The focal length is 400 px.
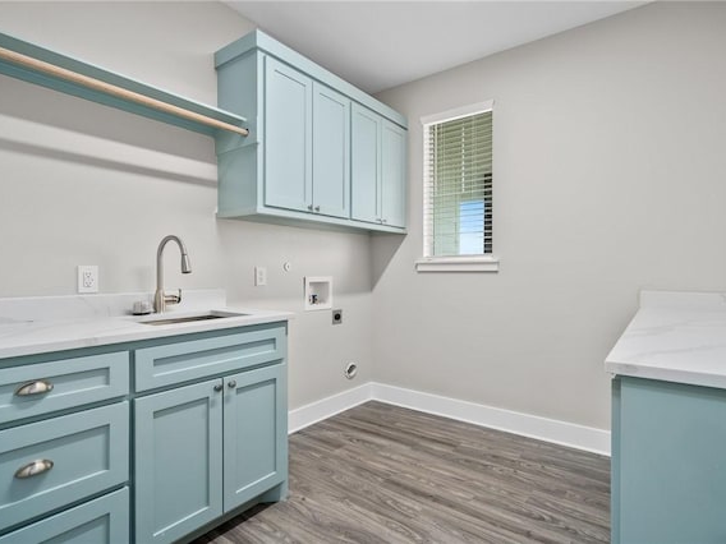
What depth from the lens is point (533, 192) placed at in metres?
2.62

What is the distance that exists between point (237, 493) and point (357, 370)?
1668 mm

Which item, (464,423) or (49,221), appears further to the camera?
(464,423)

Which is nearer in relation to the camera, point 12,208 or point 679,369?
point 679,369

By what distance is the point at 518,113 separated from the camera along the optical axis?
8.76 ft

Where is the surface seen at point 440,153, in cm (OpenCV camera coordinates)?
(61, -92, 311)

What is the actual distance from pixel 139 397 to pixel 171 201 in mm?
1073

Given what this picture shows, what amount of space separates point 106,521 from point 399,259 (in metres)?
2.42

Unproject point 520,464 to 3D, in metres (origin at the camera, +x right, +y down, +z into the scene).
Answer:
(0.90, 1.09, 2.24)

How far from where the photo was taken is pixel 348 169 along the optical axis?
267 centimetres

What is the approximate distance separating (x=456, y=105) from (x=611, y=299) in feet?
5.65

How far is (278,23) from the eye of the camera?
2.49 meters

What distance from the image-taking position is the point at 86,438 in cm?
130

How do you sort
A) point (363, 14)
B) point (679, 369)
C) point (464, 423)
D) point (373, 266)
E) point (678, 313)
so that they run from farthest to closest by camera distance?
point (373, 266) > point (464, 423) > point (363, 14) > point (678, 313) > point (679, 369)

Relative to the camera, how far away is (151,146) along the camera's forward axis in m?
2.03

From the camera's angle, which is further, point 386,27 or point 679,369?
point 386,27

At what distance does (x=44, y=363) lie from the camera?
1.22 meters

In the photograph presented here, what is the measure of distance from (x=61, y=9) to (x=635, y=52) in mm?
2885

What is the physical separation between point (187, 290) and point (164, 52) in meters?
1.22

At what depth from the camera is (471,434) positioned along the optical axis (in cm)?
266

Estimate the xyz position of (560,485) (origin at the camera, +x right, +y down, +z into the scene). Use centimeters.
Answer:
(101, 109, 201)

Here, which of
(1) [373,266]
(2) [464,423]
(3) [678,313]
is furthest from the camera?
(1) [373,266]

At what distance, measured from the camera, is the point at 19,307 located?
63.7 inches
